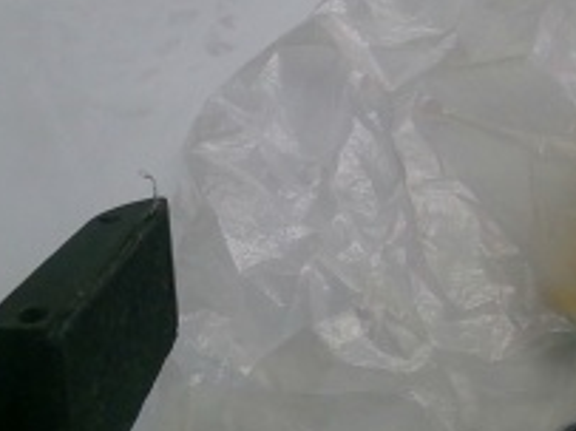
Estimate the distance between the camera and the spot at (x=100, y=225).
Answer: approximately 93 mm
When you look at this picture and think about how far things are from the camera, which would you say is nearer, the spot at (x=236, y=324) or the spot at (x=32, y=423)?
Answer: the spot at (x=32, y=423)
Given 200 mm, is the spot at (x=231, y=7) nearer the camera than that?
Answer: no
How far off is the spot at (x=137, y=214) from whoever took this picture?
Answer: approximately 95 mm
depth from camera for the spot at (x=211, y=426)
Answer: approximately 154 mm
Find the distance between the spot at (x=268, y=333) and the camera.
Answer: approximately 168 mm
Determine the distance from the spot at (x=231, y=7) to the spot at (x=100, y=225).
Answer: approximately 236 mm
